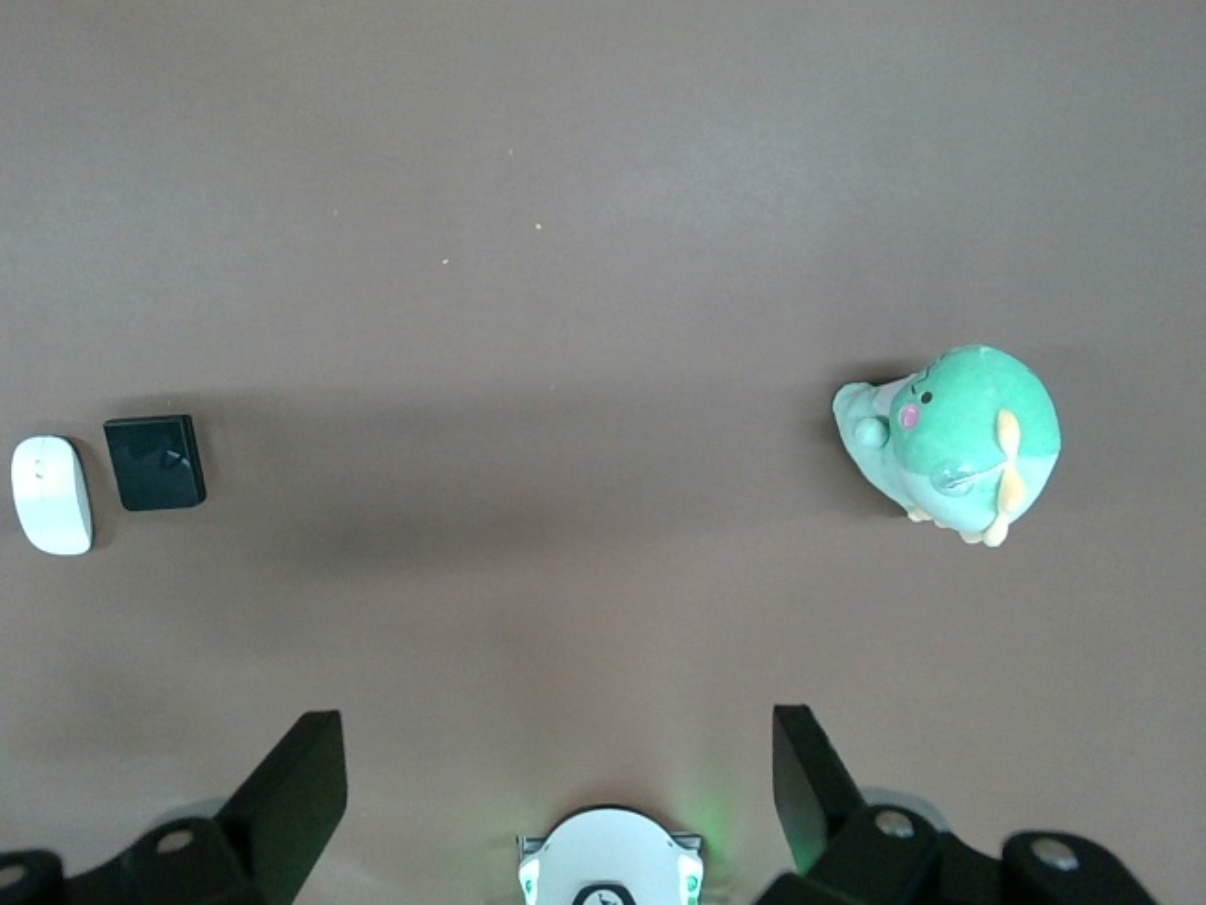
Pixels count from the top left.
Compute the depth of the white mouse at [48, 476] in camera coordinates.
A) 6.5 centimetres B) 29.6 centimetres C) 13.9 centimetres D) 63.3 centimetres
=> D)
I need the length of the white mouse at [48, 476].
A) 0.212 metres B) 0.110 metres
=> B)
